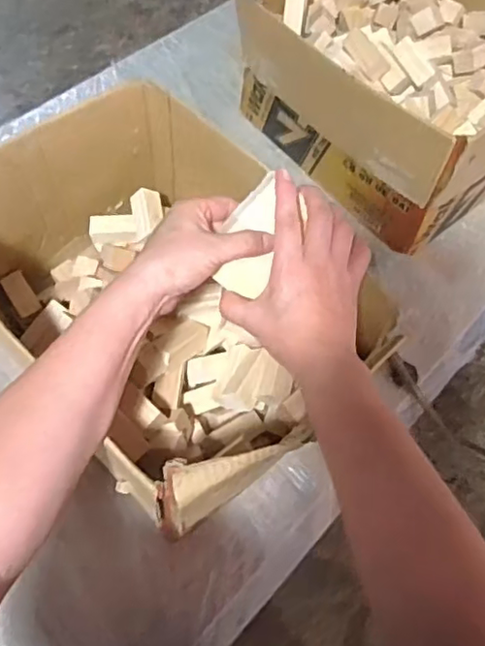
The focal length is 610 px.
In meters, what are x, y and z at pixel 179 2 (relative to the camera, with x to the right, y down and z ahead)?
(-0.255, -1.307, 2.385)

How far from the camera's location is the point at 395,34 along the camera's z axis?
767 millimetres

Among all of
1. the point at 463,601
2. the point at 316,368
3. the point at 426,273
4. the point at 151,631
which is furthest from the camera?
the point at 426,273

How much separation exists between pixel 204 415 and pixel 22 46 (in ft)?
6.693

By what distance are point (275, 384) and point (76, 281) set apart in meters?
0.235

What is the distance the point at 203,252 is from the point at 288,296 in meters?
0.073

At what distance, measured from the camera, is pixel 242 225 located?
19.17 inches

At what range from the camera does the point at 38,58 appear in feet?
7.050

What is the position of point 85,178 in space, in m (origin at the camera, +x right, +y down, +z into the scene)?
(-0.177, -0.164, 0.681)

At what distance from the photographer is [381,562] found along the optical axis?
35.9 centimetres

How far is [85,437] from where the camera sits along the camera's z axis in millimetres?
410

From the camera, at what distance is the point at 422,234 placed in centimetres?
76.4

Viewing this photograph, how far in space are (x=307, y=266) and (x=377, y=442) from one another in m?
0.138

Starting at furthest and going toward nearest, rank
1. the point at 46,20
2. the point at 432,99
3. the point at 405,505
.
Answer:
the point at 46,20
the point at 432,99
the point at 405,505

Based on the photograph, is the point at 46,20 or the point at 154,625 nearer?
the point at 154,625

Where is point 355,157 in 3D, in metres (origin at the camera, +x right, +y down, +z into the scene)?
(0.137, -0.201, 0.724)

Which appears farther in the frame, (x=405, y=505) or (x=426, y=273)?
(x=426, y=273)

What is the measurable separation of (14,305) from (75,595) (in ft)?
0.999

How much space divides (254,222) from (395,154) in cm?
27.1

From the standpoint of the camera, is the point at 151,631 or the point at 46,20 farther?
the point at 46,20

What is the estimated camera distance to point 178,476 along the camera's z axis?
0.445 m

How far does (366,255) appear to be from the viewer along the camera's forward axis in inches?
19.37

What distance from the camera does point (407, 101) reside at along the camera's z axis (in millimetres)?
688
